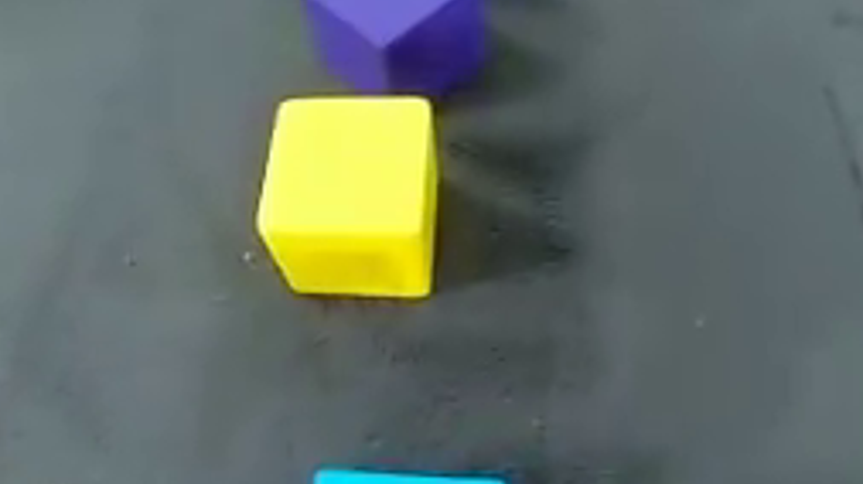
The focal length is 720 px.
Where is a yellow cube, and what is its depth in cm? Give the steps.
Location: (353, 165)
Opposite edges: (265, 192), (435, 198)
Apparent span = √((435 − 265)² + (198 − 192)²) = 170 px
True span ≈ 3.1 cm
Depth = focal length × true span ÷ apparent span = 720 × 3.1 ÷ 170 = 13.1 cm
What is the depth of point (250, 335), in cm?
15.4
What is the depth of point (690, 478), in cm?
12.8
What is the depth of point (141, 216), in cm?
17.0
